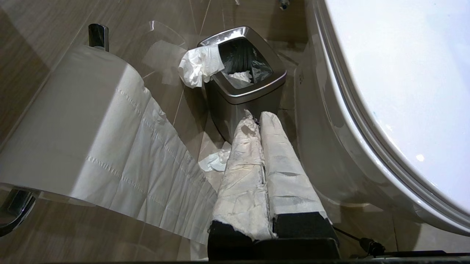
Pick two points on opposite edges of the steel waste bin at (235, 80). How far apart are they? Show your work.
Actual size ~ 21.2 cm
Opposite edges: (206, 97), (278, 56)
Size in the image = sqrt((278 - 206)**2 + (97 - 56)**2) = 83 px
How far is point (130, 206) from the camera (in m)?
0.193
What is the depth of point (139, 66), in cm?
35.6
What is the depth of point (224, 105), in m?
0.588
